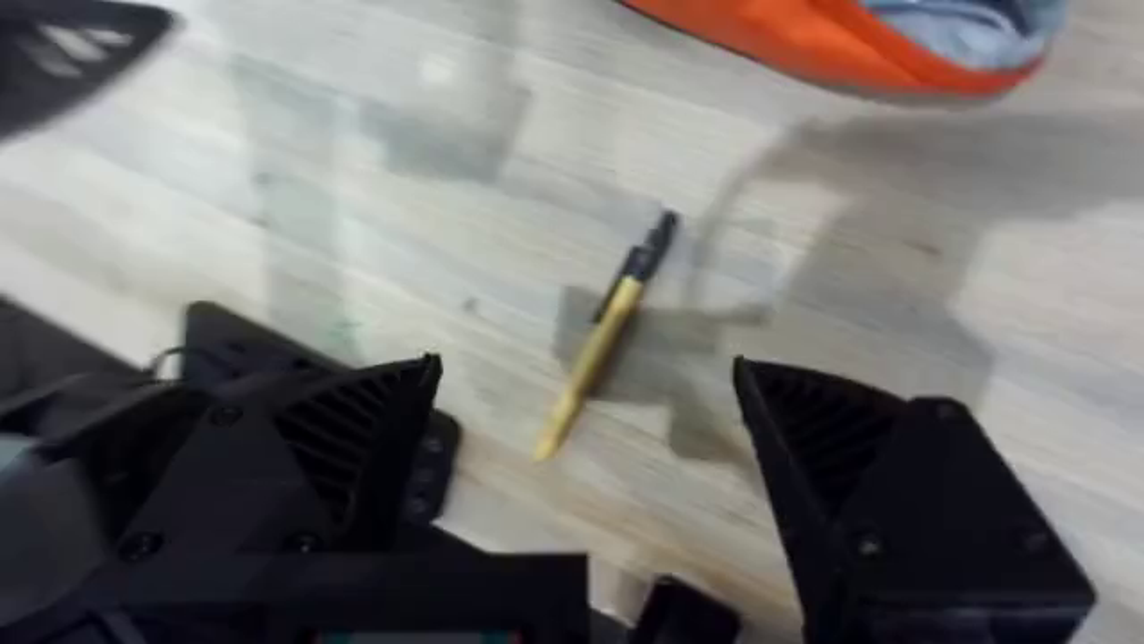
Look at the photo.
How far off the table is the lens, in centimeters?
It's 30.3 cm up.
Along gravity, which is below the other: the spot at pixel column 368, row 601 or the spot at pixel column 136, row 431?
The spot at pixel column 136, row 431 is lower.
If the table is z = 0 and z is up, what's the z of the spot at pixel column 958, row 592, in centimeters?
It's 22.0 cm up.
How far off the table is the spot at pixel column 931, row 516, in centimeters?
Its height is 20.8 cm.
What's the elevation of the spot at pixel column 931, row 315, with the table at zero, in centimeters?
Its height is 0.0 cm.
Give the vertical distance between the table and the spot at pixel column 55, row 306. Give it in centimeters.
Its height is 0.0 cm.
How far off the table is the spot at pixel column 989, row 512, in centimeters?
Its height is 20.5 cm.
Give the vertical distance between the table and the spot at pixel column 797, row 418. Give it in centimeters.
It's 18.2 cm up.
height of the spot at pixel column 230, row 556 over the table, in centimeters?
Its height is 24.9 cm.
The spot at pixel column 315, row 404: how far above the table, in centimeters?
It's 21.5 cm up.
